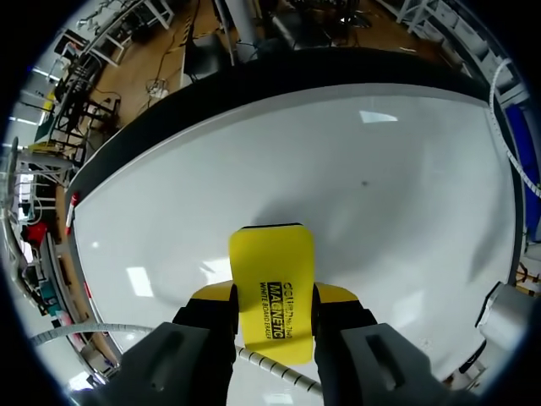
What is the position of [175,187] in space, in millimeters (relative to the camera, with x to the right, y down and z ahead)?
(-93, -18, 148)

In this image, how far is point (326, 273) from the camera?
132mm

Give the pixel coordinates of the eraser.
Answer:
[272,288]

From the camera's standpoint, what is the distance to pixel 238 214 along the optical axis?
0.140 metres

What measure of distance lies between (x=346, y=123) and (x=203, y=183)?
13.3 centimetres

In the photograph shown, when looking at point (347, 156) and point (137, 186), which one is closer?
point (347, 156)

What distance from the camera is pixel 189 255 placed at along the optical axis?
0.479 feet

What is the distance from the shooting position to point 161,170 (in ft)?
0.494

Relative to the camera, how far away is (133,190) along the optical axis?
156mm

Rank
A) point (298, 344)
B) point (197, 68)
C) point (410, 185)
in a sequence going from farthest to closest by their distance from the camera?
1. point (197, 68)
2. point (410, 185)
3. point (298, 344)

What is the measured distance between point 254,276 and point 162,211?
0.119m

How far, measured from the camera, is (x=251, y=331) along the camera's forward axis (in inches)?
3.52

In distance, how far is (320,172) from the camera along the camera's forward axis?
133mm

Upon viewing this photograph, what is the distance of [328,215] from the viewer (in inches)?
5.19

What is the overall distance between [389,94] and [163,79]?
1.676m

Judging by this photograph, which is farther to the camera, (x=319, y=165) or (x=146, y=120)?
(x=146, y=120)

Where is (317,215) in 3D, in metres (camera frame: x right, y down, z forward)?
(0.032, 0.006, 0.133)

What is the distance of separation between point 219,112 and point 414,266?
0.233 meters
